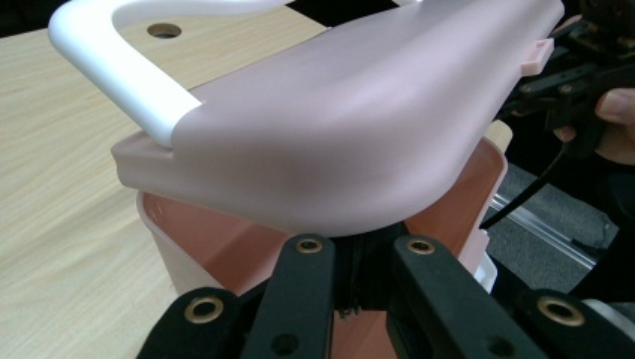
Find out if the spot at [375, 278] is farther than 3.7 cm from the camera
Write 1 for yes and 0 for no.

1

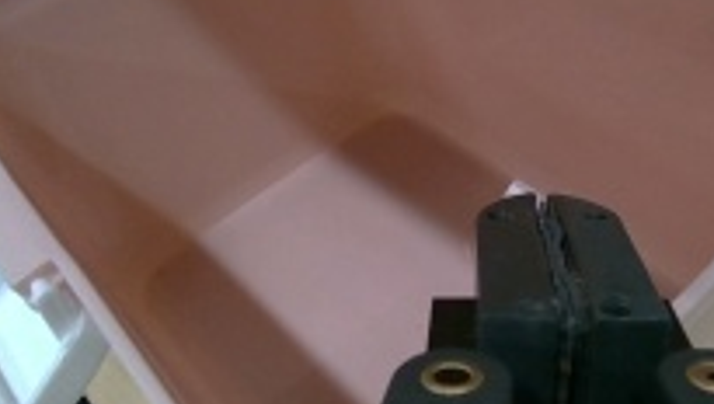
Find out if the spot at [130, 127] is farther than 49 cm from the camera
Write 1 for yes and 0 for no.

0

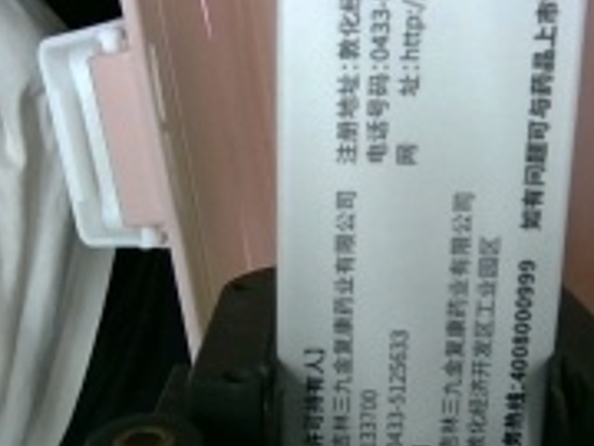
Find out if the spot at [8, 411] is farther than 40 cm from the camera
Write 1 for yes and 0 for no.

0

